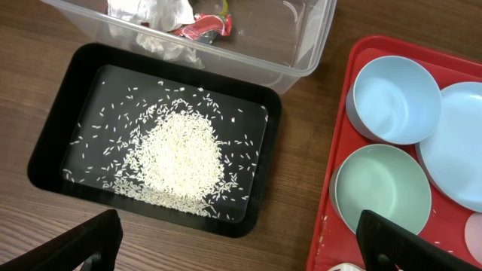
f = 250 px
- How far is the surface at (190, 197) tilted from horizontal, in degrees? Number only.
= 1
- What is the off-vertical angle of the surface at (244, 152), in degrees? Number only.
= 89
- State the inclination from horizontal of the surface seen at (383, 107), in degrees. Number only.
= 2
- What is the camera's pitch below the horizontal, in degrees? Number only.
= 79
